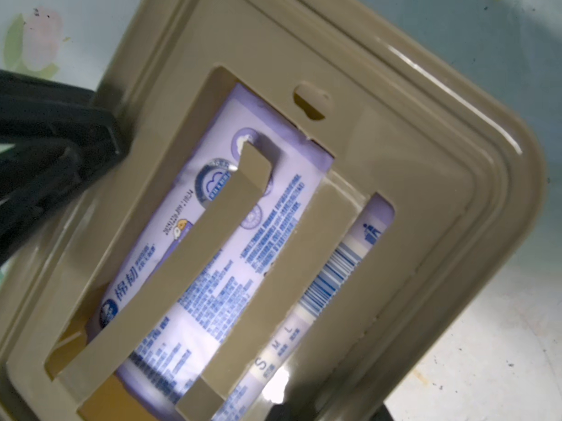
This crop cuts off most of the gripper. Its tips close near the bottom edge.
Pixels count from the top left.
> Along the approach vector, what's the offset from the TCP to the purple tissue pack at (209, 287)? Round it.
3 cm.
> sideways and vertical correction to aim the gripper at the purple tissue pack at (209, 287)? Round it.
4 cm to the left, then 2 cm up.
